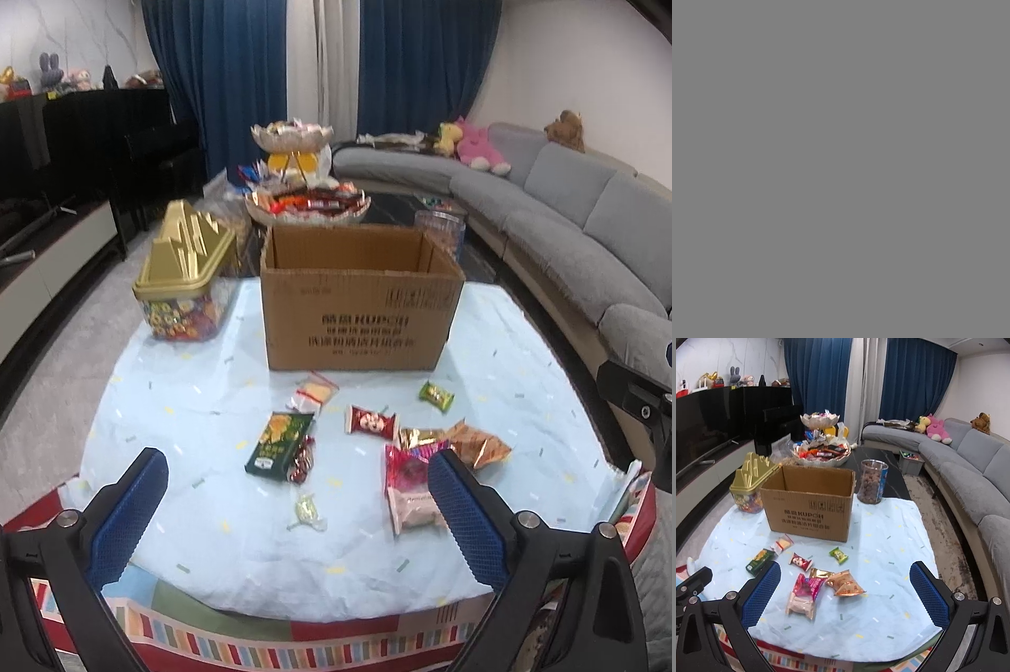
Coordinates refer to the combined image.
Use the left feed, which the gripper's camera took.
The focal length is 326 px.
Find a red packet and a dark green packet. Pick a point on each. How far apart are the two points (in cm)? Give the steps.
Red packet: at (370, 422), depth ≈ 35.5 cm
Dark green packet: at (277, 442), depth ≈ 33.6 cm
Difference in the image plane ≈ 10.4 cm
Depth difference = 35.5 - 33.6 = 1.9 cm
Distance = sqrt(difference in the image plane^2 + depth difference^2) = sqrt(10.4^2 + 1.9^2) = 10.6 cm
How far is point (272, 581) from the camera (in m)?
0.245
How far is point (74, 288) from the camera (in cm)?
125.7
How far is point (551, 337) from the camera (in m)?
1.075
